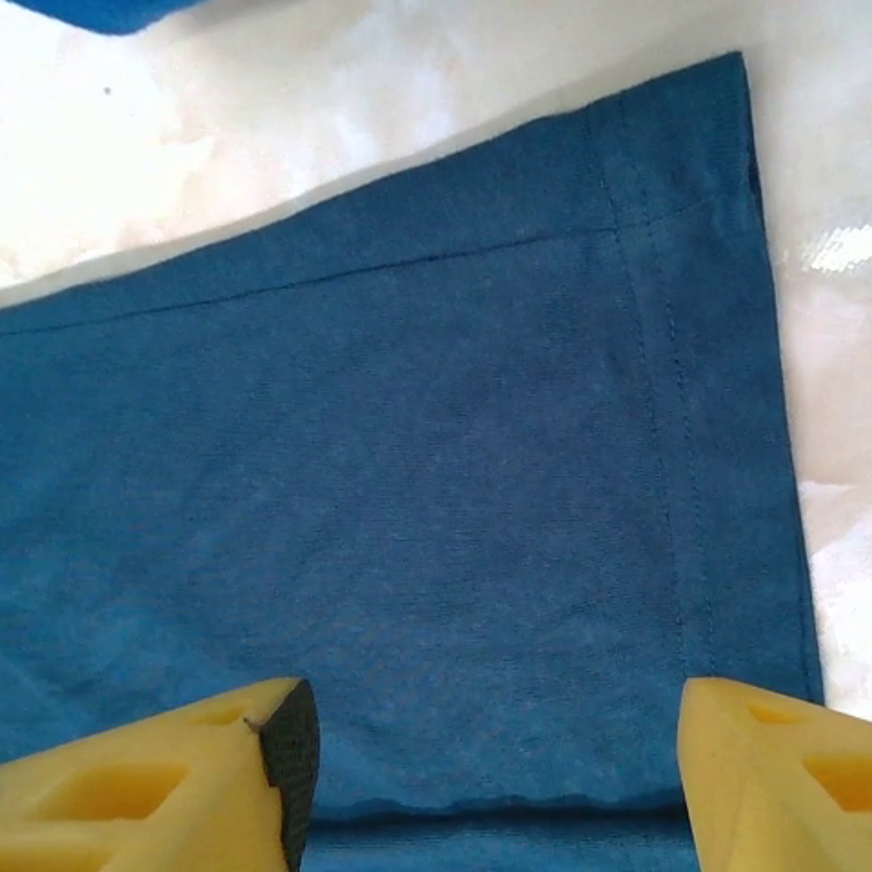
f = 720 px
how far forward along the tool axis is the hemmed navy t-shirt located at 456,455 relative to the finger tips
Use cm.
~7.6 cm
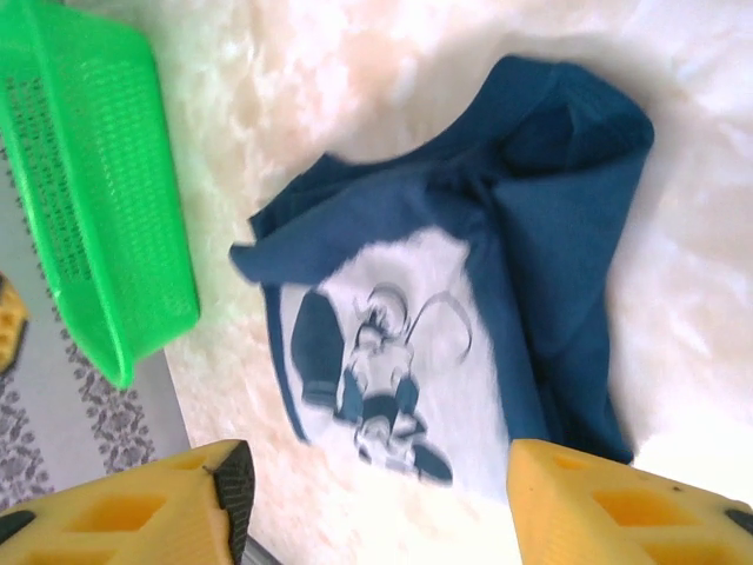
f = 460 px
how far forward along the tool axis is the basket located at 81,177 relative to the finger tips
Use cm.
~30.3 cm
